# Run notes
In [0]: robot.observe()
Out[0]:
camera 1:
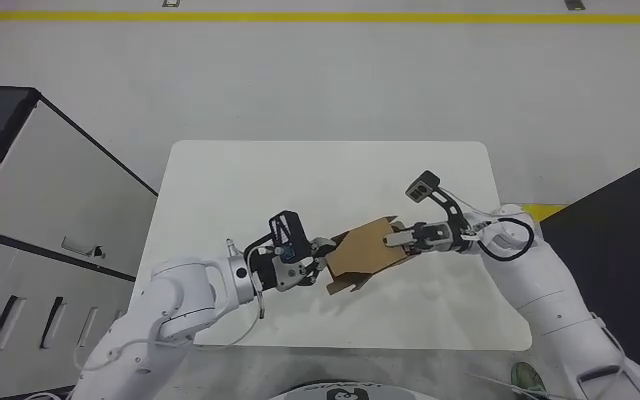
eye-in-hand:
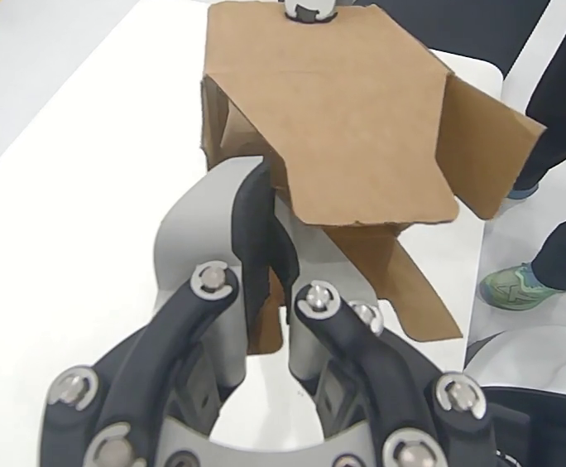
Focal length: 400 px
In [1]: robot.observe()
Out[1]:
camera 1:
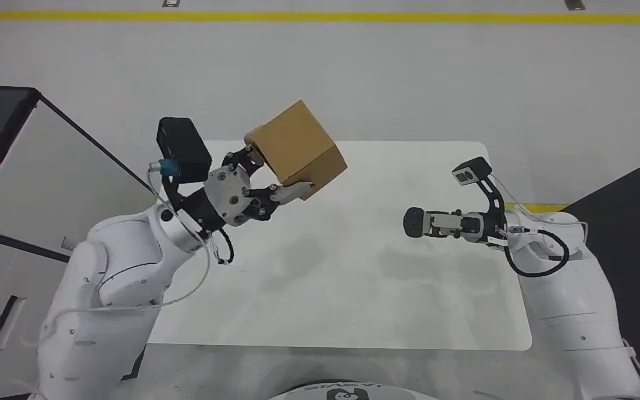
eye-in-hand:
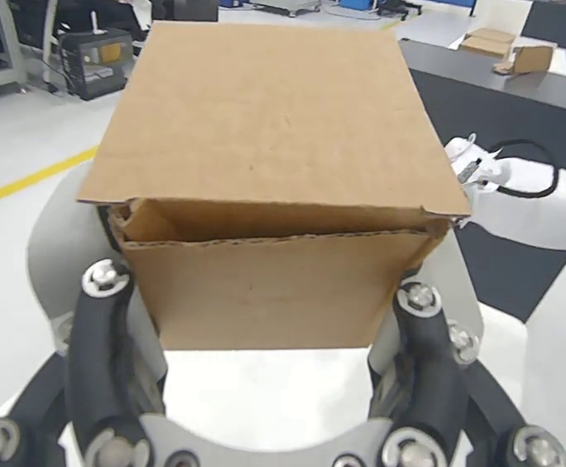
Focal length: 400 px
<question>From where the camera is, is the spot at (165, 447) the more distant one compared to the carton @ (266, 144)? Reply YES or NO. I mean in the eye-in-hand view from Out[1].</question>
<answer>NO.</answer>
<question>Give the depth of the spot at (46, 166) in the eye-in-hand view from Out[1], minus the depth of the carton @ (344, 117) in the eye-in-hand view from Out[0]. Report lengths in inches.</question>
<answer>79.0 in.</answer>
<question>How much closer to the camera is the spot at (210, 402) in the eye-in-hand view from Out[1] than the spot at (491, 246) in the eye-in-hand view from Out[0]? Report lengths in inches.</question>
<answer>24.1 in.</answer>
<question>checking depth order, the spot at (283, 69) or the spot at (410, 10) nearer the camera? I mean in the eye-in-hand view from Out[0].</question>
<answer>The spot at (283, 69).</answer>
